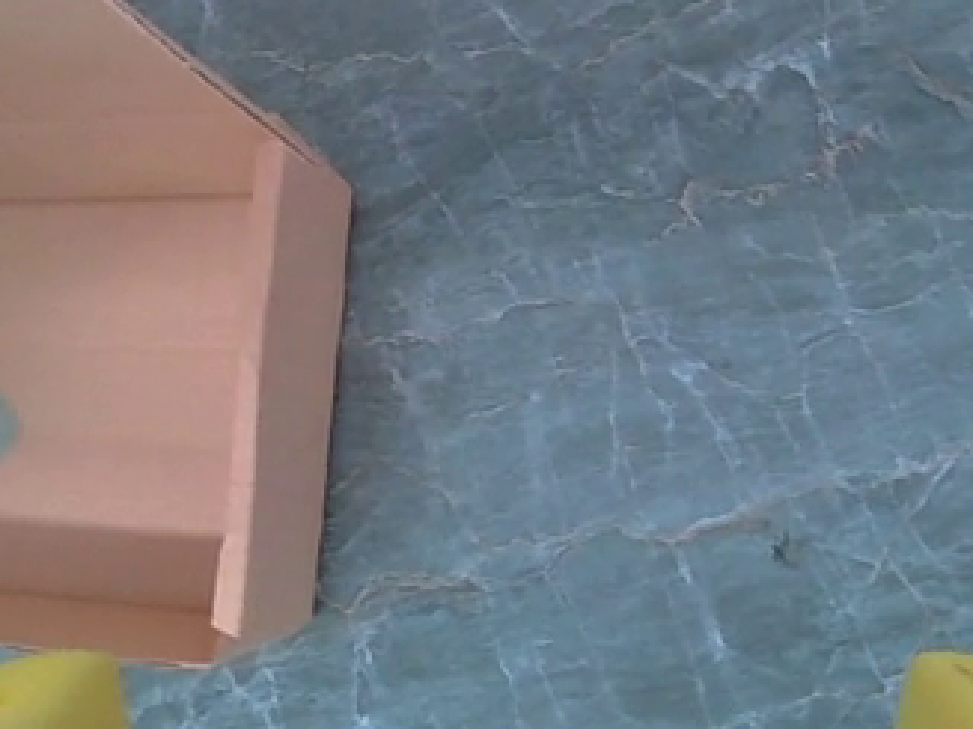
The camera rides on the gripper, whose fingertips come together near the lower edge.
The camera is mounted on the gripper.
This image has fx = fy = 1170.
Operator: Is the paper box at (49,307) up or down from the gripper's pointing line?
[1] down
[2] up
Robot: [1] down
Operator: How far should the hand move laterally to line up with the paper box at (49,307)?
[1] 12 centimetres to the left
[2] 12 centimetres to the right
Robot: [1] 12 centimetres to the left
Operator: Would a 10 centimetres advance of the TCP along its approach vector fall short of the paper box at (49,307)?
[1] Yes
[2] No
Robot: [1] Yes
